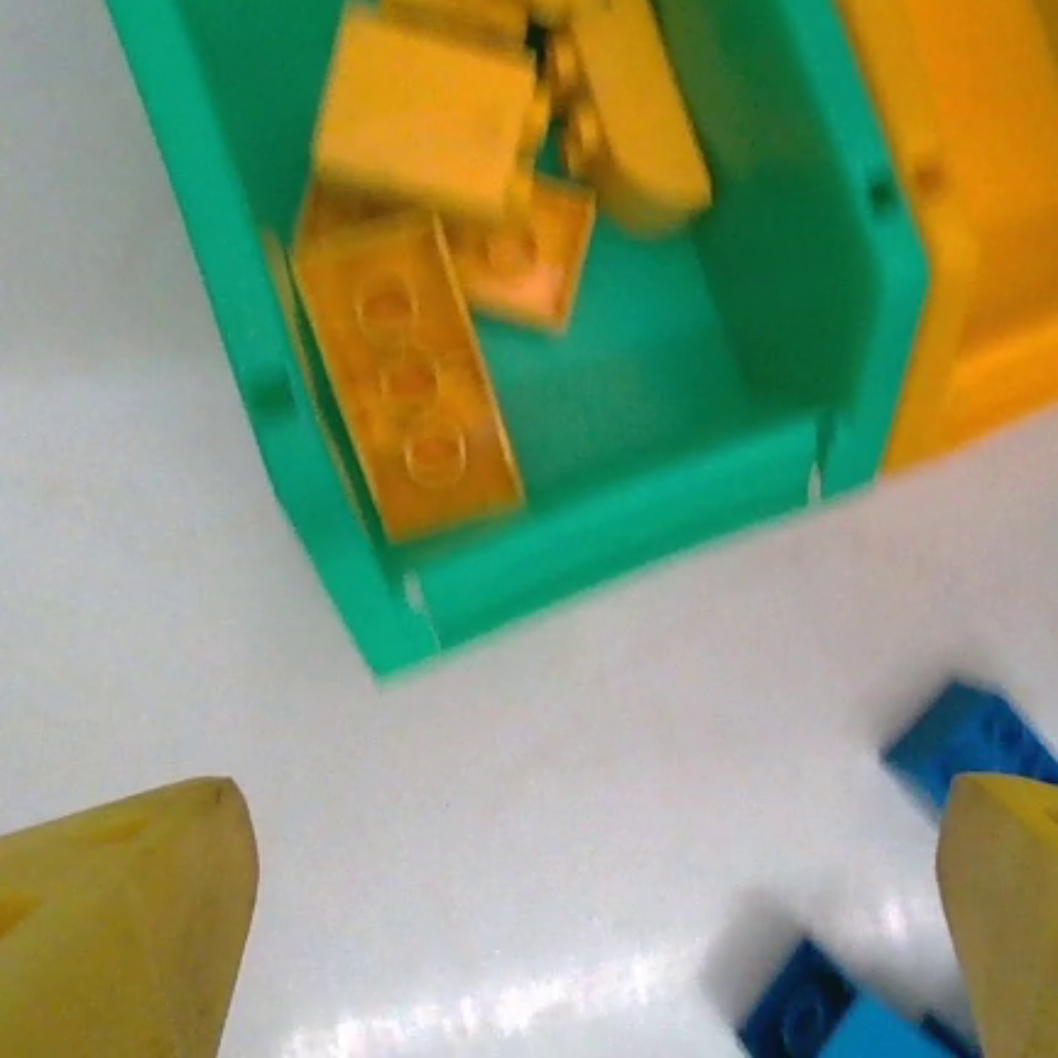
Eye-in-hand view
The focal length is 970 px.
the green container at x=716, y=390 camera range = 24 cm
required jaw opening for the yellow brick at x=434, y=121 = 4 cm
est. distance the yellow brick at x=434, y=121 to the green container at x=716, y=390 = 10 cm
